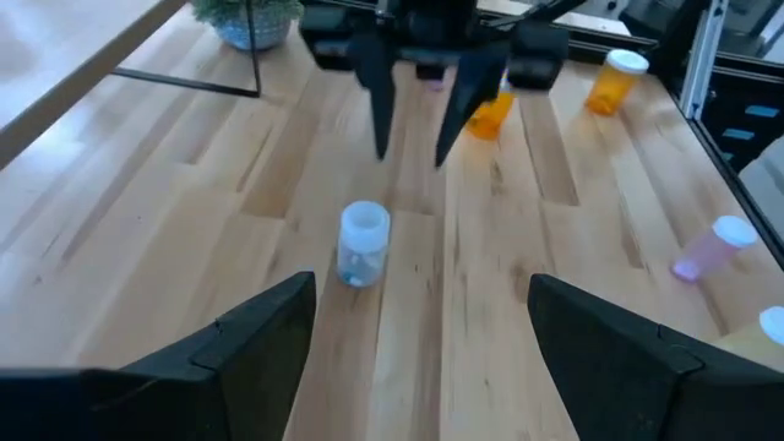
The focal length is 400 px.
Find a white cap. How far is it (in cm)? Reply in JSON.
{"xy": [733, 230], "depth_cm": 30.4}
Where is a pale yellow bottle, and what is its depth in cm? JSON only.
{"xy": [755, 343], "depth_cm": 26.4}
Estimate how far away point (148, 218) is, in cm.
31.4
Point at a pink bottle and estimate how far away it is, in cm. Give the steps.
Location: (708, 251)
Edge pixels: (702, 234), (723, 264)
Size in the image = sqrt((723 - 702)**2 + (264 - 234)**2) = 37 px
Real size ~ 2.9 cm
Distance from the camera = focal length * real size / size in the image = 400 * 2.9 / 37 = 31.4 cm
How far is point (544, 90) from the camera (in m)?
0.29
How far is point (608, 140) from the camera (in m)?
0.47
